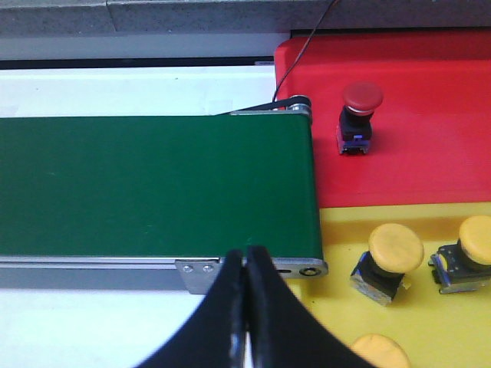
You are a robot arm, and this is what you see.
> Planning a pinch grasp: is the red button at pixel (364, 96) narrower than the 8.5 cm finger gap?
yes
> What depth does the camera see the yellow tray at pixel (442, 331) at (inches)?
~11.9 in
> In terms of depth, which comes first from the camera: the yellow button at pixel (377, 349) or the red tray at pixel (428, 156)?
the yellow button
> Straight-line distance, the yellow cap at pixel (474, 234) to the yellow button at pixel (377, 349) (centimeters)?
~11.1 cm
